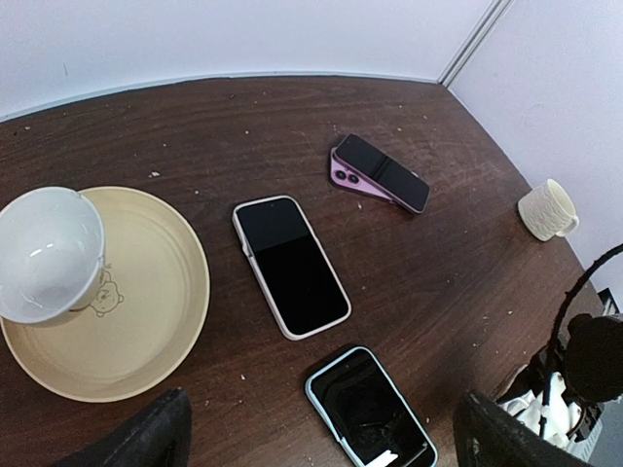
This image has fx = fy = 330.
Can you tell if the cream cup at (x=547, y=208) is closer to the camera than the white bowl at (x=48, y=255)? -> No.
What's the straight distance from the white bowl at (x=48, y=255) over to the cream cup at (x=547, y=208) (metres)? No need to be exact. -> Going straight from the white bowl at (x=48, y=255) to the cream cup at (x=547, y=208) covers 0.73 metres.
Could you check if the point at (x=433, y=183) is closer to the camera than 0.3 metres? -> No.
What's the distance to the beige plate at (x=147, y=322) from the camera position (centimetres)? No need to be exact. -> Seen from the camera, the beige plate at (x=147, y=322) lies at a depth of 25 centimetres.
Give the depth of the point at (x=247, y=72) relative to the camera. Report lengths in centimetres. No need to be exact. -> The point at (x=247, y=72) appears at a camera distance of 50 centimetres.
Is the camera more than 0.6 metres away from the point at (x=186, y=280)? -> No.
